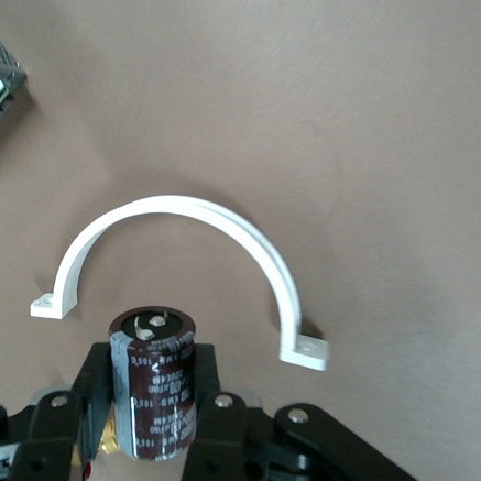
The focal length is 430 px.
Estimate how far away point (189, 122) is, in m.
0.262
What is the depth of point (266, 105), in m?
0.248
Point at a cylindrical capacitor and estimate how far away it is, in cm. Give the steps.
Position in the image: (151, 338)
Edges: (152, 307), (153, 459)
Apparent span = sqrt((153 - 152)**2 + (459 - 307)**2) = 152 px
Actual span ~ 5.2 cm
Distance from the camera = focal length * actual span / apparent span = 430 * 5.2 / 152 = 14.7 cm
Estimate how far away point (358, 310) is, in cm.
26.0
